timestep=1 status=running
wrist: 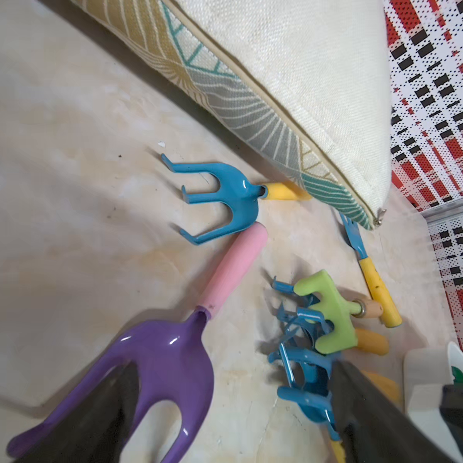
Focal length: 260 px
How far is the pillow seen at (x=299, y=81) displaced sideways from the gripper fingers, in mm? Right by 45 mm
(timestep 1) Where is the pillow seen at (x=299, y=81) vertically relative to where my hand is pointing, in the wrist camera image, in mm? Up by 92 mm
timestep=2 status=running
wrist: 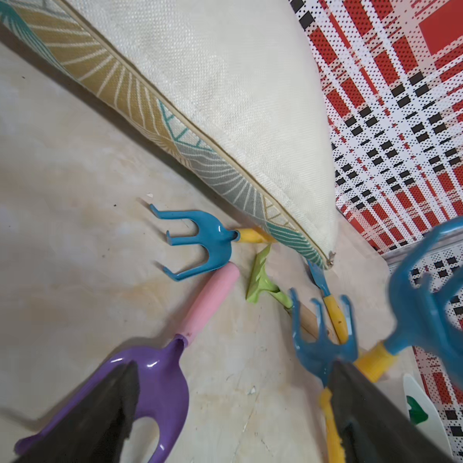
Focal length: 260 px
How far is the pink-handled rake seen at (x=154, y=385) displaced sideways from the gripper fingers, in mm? Left by 59 mm
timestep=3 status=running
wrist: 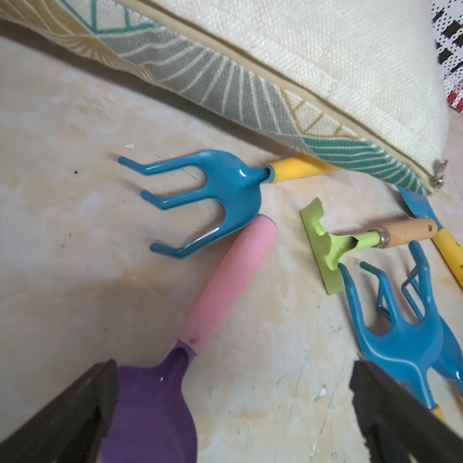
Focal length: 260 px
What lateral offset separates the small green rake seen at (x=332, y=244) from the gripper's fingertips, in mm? Right by 83 mm
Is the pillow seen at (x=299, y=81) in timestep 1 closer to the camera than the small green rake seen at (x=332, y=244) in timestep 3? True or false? True
